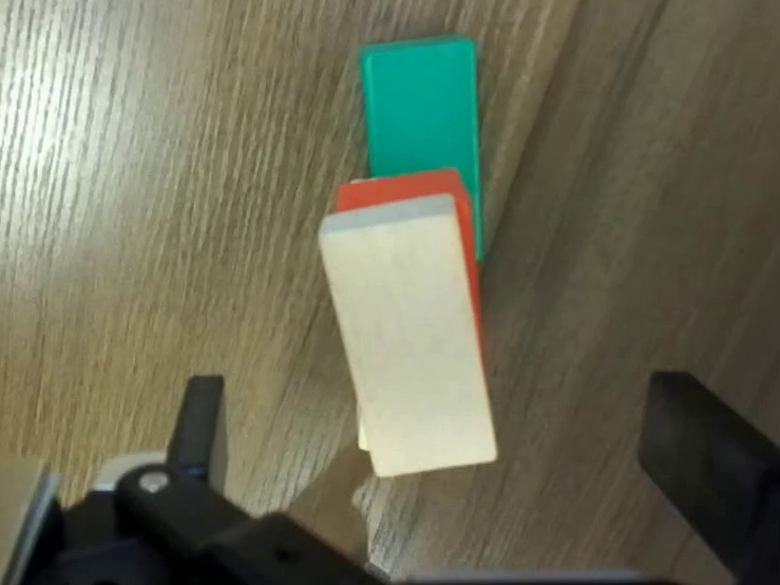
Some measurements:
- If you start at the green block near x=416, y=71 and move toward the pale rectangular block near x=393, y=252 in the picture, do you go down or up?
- Down
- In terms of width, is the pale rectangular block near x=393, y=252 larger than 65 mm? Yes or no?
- No
